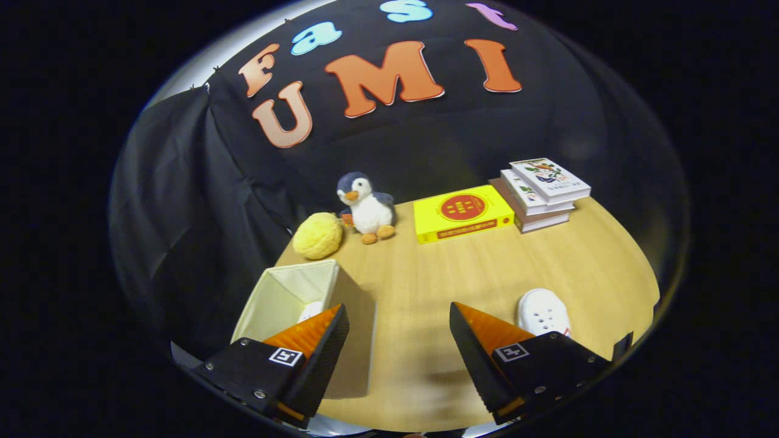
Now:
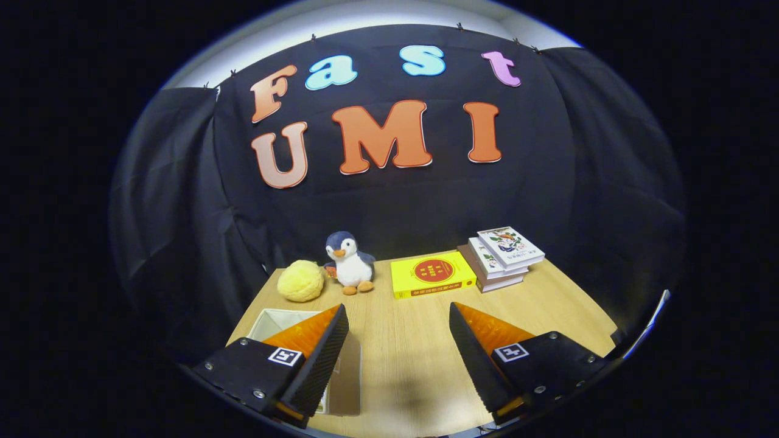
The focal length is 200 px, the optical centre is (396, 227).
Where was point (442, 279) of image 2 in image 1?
[474, 216]
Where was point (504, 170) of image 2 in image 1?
[527, 101]
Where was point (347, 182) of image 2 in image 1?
[356, 125]
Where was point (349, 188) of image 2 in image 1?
[359, 131]
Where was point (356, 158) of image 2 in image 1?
[360, 100]
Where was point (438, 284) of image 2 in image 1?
[469, 222]
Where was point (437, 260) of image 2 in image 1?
[467, 195]
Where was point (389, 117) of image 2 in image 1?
[386, 58]
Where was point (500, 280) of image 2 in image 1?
[542, 217]
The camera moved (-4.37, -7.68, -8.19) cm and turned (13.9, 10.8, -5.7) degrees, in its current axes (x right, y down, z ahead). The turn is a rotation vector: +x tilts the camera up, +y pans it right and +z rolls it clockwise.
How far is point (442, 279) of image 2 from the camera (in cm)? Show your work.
Match in image 1: (474, 216)
Lens distortion: too large to triangulate
Depth ≈ 59.1 cm
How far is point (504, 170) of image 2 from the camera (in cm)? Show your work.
Match in image 1: (527, 101)
Lens distortion: too large to triangulate
Depth ≈ 74.0 cm
